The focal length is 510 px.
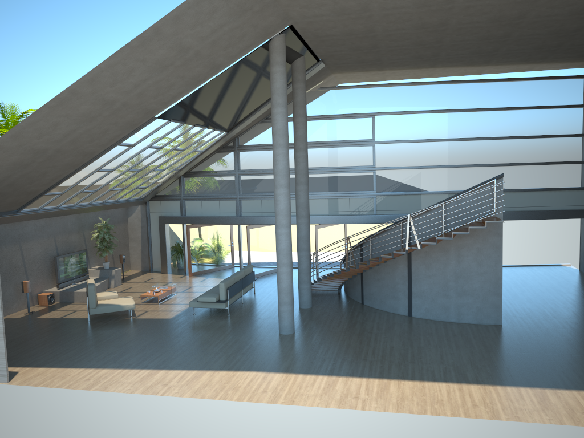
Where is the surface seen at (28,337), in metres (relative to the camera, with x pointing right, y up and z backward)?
(-6.42, -2.90, -12.34)

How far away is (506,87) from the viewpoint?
17.0 meters

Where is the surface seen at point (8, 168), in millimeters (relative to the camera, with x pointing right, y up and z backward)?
(-5890, 1050, -10520)

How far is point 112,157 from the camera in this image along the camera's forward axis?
13212 millimetres

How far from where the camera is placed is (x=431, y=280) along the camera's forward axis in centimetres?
1267

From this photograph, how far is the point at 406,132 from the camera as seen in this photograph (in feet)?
56.6

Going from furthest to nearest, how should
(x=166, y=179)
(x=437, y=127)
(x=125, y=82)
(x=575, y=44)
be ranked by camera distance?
1. (x=166, y=179)
2. (x=437, y=127)
3. (x=575, y=44)
4. (x=125, y=82)

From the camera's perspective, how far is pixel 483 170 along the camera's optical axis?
17.2 m

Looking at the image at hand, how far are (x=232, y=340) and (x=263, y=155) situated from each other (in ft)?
27.3

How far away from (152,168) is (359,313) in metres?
8.04

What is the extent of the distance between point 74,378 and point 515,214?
14162mm

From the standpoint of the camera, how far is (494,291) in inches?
477

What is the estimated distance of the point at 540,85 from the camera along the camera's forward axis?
55.4 feet

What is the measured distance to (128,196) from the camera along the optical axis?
59.4ft

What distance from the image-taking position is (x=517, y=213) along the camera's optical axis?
1701cm

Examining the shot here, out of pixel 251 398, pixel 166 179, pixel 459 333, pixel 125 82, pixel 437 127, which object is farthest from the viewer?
pixel 166 179

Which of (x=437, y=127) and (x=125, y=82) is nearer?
(x=125, y=82)

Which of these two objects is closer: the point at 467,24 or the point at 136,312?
the point at 467,24

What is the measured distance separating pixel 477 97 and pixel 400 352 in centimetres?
1025

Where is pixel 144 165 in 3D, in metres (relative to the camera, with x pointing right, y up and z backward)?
(-4.51, 1.64, -15.40)

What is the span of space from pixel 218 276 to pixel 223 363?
29.5ft

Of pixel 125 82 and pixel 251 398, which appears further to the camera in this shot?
pixel 125 82

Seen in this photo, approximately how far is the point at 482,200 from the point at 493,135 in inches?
240
